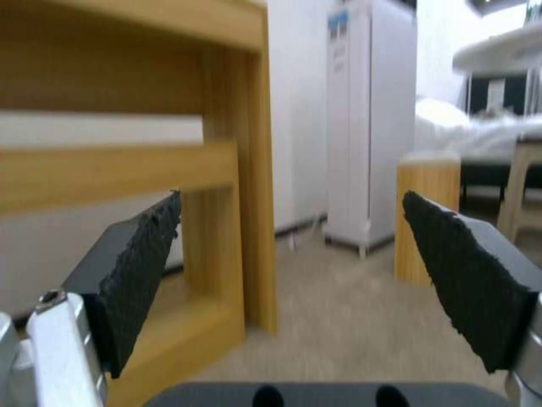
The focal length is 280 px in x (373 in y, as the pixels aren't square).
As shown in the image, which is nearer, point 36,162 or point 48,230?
point 36,162

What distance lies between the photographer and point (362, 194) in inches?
53.38

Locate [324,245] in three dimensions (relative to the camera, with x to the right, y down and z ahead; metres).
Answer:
(0.306, 0.190, 1.612)

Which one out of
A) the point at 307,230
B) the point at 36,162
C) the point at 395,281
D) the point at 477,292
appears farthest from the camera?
the point at 307,230

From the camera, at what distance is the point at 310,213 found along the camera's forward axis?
203.4 cm

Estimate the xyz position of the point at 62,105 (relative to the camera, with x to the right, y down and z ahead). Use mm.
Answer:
(-596, -205, 777)

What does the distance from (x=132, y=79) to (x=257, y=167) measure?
0.465 metres

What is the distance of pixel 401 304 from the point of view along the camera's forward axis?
99.0 cm

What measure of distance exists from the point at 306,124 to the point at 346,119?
59.2 cm

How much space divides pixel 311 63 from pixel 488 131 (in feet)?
4.055

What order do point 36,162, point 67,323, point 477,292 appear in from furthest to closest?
point 36,162
point 477,292
point 67,323

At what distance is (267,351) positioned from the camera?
0.816 m

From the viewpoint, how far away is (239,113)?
0.859 m

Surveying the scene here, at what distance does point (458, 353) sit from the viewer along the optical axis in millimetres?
758

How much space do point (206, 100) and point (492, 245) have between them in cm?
101.0

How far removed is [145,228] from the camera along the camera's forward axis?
3.52 inches

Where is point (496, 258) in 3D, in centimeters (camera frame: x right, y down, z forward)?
(6.6, 1.2, 8.0)

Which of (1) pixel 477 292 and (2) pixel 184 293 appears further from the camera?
(2) pixel 184 293

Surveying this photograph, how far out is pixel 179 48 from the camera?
3.002 feet

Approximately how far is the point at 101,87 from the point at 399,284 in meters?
1.193

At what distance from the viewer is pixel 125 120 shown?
1123 millimetres

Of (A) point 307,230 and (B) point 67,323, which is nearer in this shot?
(B) point 67,323

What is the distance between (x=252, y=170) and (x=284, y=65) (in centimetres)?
109.4
